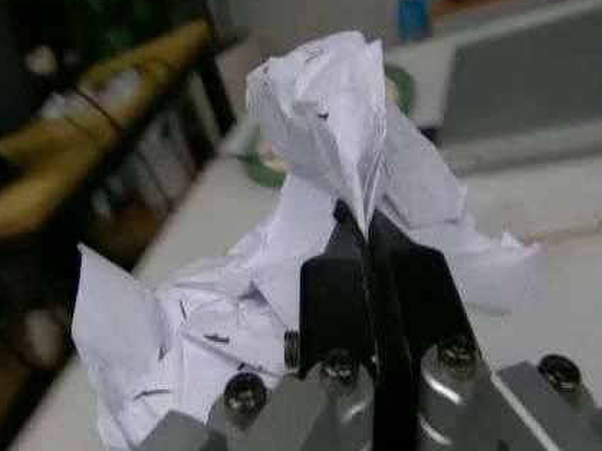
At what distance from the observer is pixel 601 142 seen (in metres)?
0.342

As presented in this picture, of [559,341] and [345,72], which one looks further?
[559,341]

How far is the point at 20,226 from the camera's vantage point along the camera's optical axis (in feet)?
2.896

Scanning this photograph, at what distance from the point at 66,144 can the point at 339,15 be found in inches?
63.49

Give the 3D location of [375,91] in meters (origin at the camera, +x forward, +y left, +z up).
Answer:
(0.141, -0.023, 0.031)

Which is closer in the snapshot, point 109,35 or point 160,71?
point 160,71

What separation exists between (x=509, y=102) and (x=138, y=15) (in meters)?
2.042

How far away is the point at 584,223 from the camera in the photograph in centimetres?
30.3

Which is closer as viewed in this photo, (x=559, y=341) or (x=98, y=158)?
(x=559, y=341)

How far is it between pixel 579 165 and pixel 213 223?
34.2 centimetres

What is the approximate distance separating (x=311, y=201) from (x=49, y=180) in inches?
37.49

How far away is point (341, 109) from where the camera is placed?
5.45 inches

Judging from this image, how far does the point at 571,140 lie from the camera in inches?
13.81

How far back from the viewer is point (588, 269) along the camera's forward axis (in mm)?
278

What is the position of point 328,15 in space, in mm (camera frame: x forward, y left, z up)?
(2367, -143, 805)

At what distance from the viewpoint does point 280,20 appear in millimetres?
2460

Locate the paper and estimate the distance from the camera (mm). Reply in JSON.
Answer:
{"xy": [332, 163], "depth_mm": 139}

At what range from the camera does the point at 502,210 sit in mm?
342
